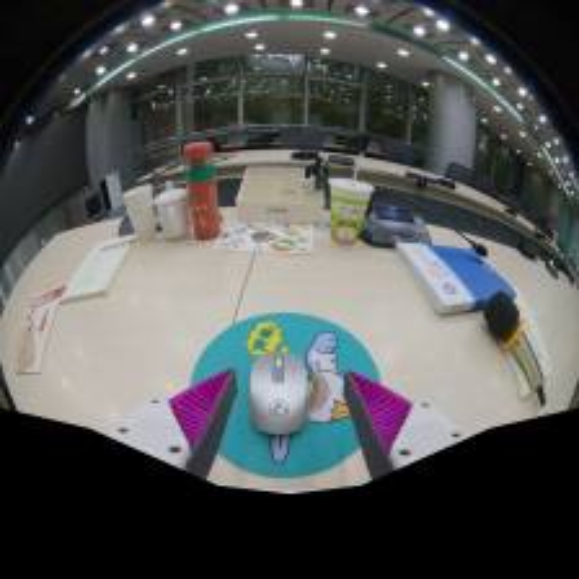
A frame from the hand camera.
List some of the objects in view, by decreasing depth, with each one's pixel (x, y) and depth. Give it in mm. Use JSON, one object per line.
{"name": "black microphone", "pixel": [422, 179], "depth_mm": 1330}
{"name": "sticker sheet", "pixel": [239, 236], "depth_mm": 508}
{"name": "white paper cup", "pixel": [171, 205], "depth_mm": 430}
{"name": "black microphone", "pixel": [479, 249], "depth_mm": 429}
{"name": "green and white paper cup", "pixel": [350, 197], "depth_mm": 394}
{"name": "red thermos bottle", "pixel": [197, 158], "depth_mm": 377}
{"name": "blue and white box", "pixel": [456, 280], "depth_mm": 355}
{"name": "teal round mouse pad", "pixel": [329, 350], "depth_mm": 276}
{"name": "silver computer mouse", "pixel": [277, 399], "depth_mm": 190}

